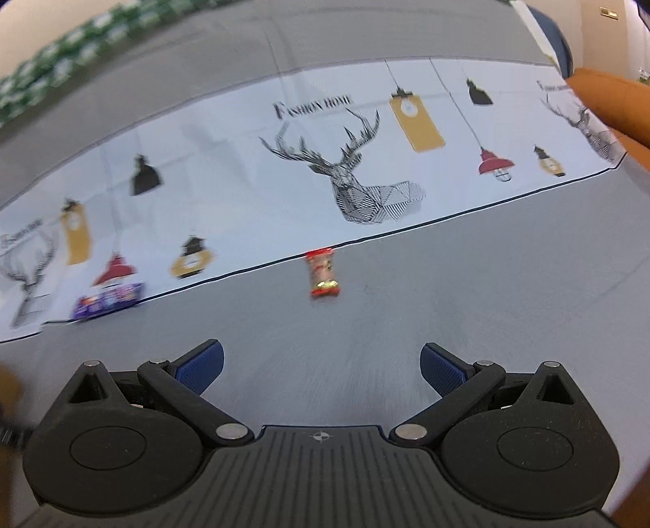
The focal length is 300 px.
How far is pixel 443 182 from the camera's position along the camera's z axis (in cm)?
40.4

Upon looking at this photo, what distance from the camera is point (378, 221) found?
1.232 feet

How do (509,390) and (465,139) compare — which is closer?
(509,390)

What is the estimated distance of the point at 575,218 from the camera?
0.330m

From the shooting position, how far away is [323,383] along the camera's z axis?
0.747ft

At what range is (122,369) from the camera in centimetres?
25.0

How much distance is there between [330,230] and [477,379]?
0.313 meters

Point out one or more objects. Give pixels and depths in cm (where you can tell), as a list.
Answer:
- small red candy [322, 274]: 31.6 cm
- orange cushion [613, 101]
- purple bar [108, 305]: 30.4 cm
- grey cloth [447, 293]: 27.9 cm

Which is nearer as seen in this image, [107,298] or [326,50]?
[107,298]

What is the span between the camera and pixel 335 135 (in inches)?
16.81

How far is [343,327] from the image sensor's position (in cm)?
26.6

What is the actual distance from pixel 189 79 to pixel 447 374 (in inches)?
20.52

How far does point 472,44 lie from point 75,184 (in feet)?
2.694

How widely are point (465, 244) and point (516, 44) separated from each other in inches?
24.36

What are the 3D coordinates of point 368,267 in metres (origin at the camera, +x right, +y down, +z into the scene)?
(0.049, -0.005, 0.322)

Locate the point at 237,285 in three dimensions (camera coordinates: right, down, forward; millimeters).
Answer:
(-94, 16, 325)

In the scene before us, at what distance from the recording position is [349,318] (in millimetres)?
274

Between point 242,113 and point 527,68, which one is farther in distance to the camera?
point 527,68
